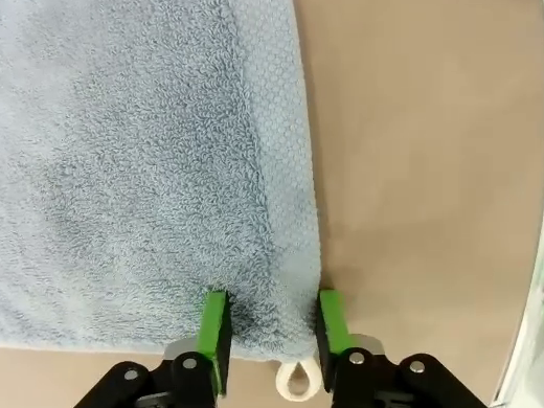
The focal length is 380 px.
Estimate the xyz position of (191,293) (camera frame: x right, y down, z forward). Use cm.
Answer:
(-3.3, 3.7, 15.2)

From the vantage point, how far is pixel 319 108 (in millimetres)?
122

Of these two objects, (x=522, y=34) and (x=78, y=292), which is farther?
(x=78, y=292)

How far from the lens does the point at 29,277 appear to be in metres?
0.153

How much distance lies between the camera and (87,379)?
0.587 ft

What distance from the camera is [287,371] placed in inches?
6.50

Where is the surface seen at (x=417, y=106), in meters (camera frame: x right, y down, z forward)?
(0.050, -0.034, 0.121)

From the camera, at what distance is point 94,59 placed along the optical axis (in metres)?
0.116

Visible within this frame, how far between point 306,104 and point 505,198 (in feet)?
0.290

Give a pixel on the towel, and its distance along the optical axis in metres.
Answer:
(129, 142), 0.128 metres

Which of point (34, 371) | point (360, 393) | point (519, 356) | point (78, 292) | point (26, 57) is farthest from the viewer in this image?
point (519, 356)

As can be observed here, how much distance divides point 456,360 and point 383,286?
0.069 m

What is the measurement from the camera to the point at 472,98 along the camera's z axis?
118mm

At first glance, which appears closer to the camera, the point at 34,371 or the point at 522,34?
the point at 522,34

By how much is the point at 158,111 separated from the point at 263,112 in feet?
0.118

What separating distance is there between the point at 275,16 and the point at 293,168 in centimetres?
5.2

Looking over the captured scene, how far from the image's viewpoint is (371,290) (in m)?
0.150

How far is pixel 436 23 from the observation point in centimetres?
10.9
